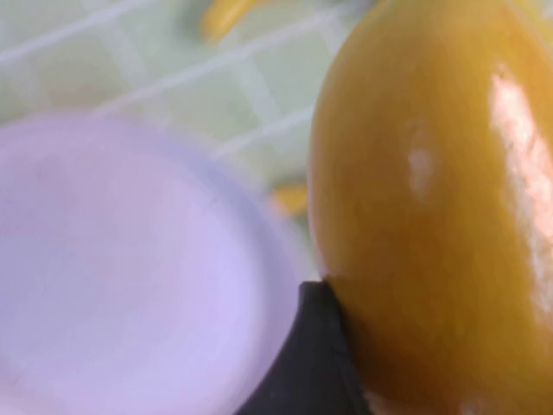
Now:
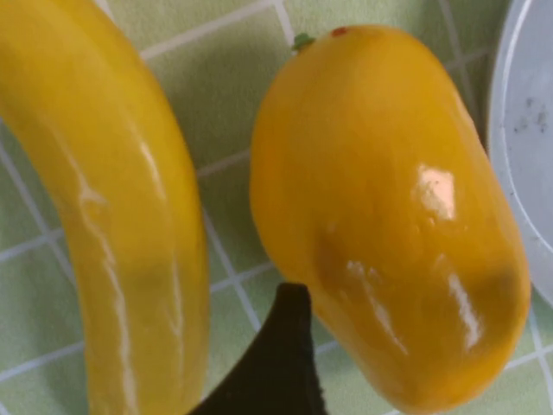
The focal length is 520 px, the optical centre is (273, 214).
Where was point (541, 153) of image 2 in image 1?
out of view
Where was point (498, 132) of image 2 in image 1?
out of view
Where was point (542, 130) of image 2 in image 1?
out of view
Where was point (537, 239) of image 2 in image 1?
out of view
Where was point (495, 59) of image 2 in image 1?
out of view
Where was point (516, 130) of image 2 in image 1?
out of view
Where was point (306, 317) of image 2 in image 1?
on the gripper
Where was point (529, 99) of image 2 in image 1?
out of view
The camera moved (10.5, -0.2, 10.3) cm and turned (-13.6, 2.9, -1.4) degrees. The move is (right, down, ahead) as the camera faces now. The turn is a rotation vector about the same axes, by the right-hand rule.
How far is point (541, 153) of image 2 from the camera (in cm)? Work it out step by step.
In image 1: out of view, so can't triangulate
Depth: about 17.2 cm
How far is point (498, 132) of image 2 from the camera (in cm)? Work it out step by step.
In image 1: out of view, so can't triangulate
Depth: about 16.4 cm
